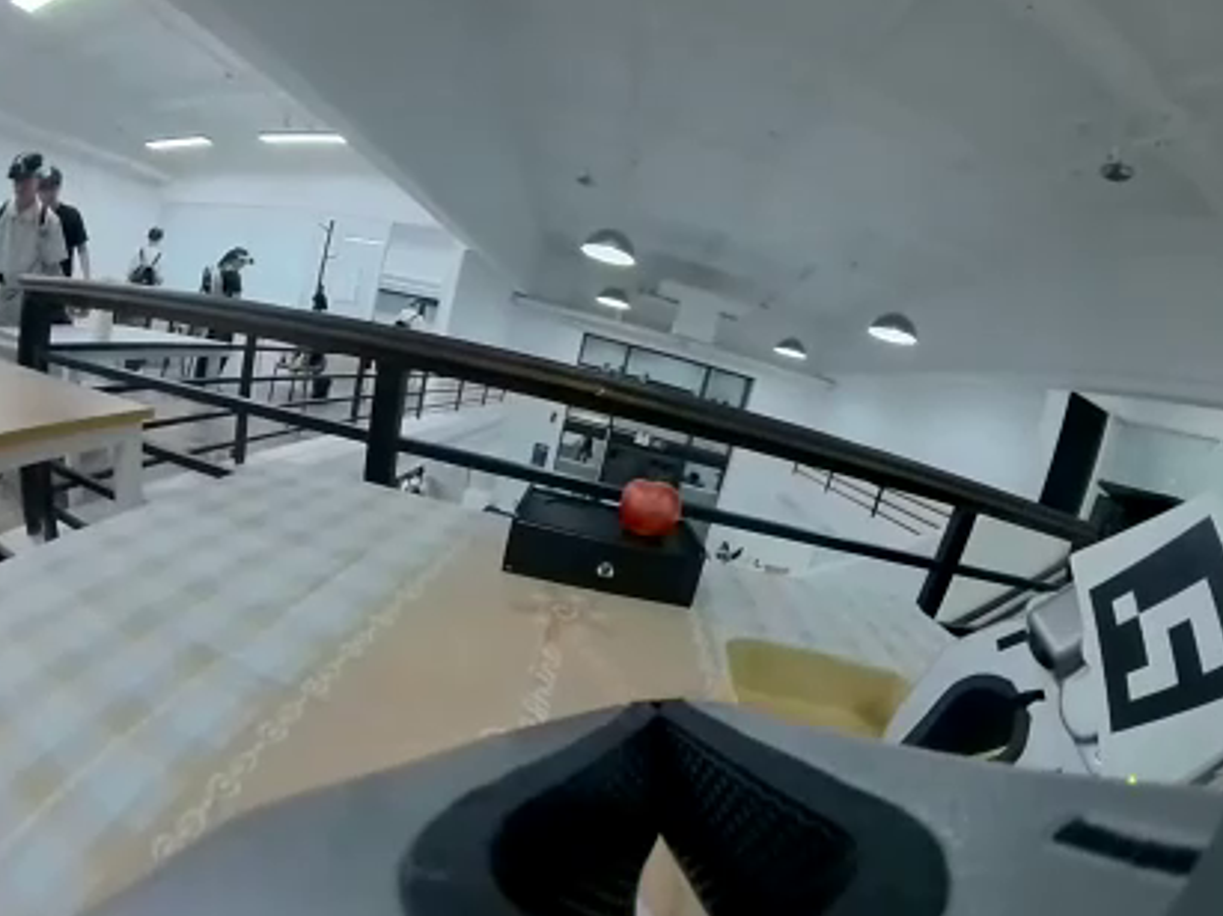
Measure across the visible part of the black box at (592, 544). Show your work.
Real size: about 24.1 cm
Opposite edges: (509, 527), (701, 567)
Size in the image = sqrt((701 - 509)^2 + (567 - 527)^2) = 196 px
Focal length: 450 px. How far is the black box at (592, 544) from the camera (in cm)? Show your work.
Distance from the camera = focal length * real size / size in the image = 450 * 24.1 / 196 = 55.3 cm
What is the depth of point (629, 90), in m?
3.045
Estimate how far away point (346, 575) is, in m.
0.411
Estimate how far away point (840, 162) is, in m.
3.303
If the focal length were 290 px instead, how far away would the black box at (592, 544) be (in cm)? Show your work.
Distance from the camera = focal length * real size / size in the image = 290 * 24.1 / 196 = 35.7 cm
